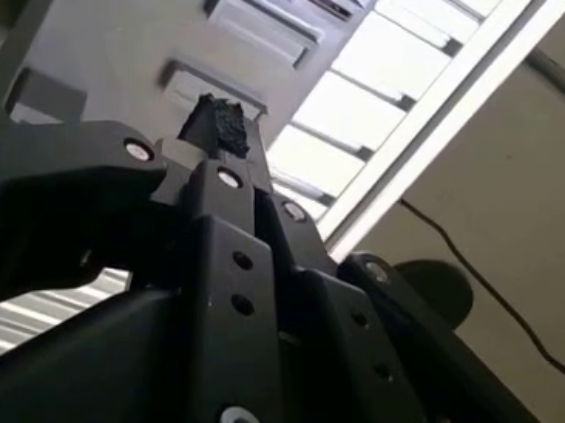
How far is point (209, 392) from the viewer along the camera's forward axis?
0.221 feet

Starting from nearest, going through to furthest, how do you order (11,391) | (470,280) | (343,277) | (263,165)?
(11,391) → (343,277) → (263,165) → (470,280)

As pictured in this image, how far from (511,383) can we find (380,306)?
214.4cm

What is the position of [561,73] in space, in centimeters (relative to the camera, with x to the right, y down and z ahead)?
(25.3, -12.8, 58.6)

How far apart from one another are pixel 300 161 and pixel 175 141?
241 millimetres

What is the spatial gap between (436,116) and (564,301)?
1.660 meters

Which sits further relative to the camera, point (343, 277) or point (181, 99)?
point (181, 99)

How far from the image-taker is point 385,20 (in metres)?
0.327

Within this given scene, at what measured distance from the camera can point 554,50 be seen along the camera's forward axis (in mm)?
1310

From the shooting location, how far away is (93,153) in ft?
0.320

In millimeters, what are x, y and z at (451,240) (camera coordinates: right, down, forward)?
(421, 68, 1621)

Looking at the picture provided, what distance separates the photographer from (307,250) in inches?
4.48

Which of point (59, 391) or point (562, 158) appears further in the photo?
point (562, 158)

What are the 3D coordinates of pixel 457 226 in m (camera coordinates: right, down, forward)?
(0.431, 0.033, 1.598)

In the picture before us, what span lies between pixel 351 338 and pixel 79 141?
0.053 meters

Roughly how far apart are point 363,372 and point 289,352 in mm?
14

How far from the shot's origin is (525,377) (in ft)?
6.769

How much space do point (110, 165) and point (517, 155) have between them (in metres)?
1.506

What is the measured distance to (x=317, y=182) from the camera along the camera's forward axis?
15.28 inches

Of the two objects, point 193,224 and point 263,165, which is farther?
point 263,165

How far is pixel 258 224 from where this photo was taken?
12.4 centimetres

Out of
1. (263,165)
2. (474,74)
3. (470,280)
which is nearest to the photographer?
(263,165)

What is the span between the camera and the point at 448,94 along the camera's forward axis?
36.5cm
